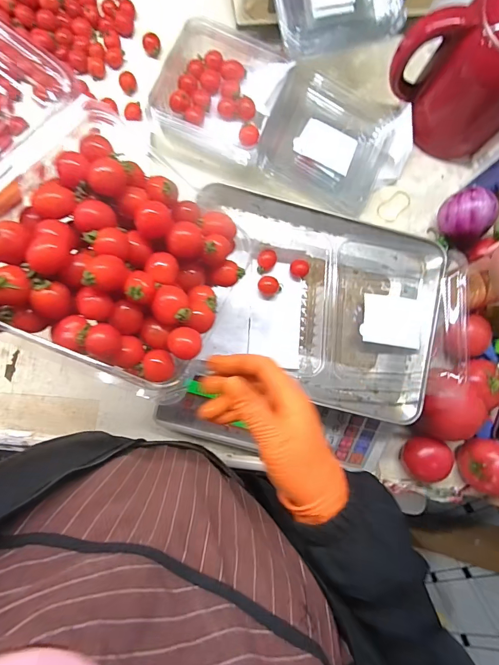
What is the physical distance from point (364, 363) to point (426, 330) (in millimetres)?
88

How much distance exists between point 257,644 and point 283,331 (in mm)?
307

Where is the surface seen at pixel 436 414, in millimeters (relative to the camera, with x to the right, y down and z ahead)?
(246, 108, 479)

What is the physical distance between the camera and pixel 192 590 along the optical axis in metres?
0.19

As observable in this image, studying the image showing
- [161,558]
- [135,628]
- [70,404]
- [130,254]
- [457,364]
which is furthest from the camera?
[70,404]

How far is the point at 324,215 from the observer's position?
18.45 inches

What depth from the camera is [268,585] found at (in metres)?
0.21

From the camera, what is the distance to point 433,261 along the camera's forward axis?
0.47 m

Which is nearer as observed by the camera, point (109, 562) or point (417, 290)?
point (109, 562)

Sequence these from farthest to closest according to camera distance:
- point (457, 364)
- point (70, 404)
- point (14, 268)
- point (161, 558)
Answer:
point (70, 404), point (457, 364), point (14, 268), point (161, 558)

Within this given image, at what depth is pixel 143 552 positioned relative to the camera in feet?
0.66

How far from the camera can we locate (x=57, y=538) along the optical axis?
0.20 metres

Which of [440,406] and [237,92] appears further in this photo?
[237,92]

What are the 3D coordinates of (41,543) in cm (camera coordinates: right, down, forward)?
(-10.8, 11.0, 19.1)

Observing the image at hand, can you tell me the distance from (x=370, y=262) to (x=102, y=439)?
38.5 cm

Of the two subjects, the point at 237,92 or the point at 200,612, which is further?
the point at 237,92

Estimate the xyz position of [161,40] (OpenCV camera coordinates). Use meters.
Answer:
(-0.143, -0.476, 0.598)

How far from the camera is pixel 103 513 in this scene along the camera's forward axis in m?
0.23

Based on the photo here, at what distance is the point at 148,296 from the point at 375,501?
22.6 centimetres

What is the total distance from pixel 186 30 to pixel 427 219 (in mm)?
458

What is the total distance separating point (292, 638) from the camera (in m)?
0.19

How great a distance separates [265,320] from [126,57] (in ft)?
1.62

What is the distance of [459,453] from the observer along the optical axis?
531 mm
